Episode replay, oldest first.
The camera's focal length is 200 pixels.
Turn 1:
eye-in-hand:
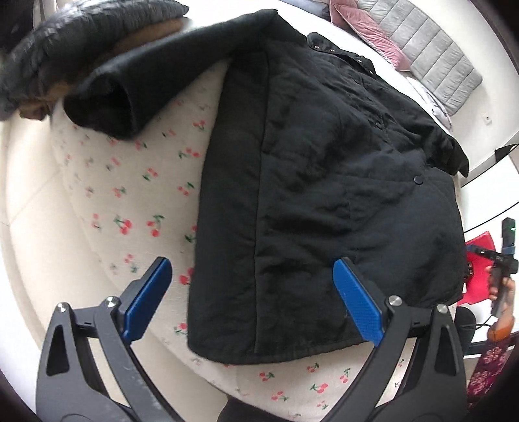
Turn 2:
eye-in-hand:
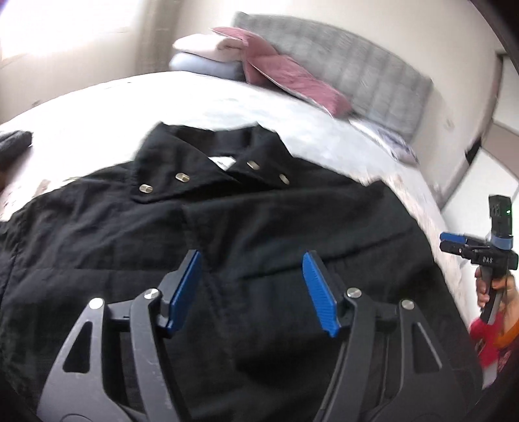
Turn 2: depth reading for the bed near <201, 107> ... 60.0 cm
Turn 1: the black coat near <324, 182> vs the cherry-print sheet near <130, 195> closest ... The cherry-print sheet
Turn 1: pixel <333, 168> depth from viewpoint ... 20.0 cm
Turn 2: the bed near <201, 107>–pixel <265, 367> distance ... 69.2 cm
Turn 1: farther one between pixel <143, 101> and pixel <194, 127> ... Pixel <194, 127>
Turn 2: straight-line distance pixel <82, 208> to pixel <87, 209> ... 0.7 cm
